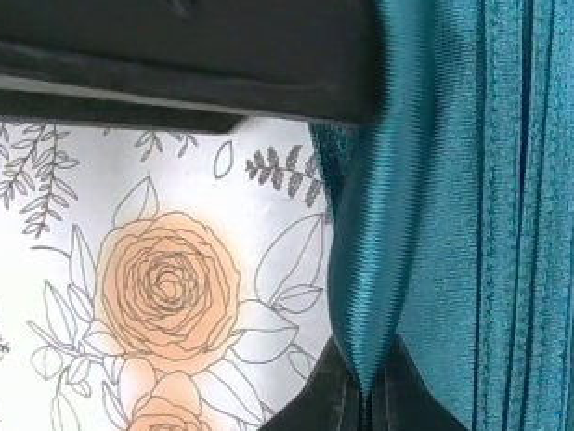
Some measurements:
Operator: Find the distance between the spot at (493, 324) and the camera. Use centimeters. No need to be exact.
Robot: 15 centimeters or so.
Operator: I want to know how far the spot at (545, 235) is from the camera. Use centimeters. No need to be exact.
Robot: Approximately 15 centimeters.
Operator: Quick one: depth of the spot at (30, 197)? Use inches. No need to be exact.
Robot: Maybe 8 inches.
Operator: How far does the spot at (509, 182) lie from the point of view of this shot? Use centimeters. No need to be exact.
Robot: 15 centimeters from the camera.
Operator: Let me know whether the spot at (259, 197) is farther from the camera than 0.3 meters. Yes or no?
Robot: No
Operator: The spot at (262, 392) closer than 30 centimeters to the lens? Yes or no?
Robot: Yes
